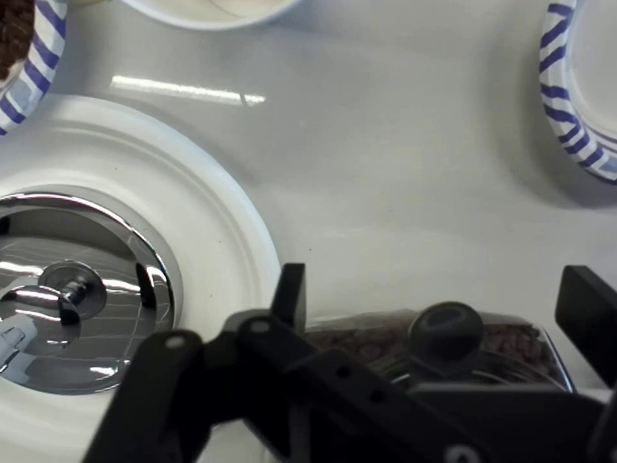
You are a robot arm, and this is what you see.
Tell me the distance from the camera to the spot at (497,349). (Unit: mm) 210
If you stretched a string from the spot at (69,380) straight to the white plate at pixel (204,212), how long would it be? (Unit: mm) 136
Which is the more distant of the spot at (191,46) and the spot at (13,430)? spot at (13,430)
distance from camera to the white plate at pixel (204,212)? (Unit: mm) 278
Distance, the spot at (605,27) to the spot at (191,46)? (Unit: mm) 222
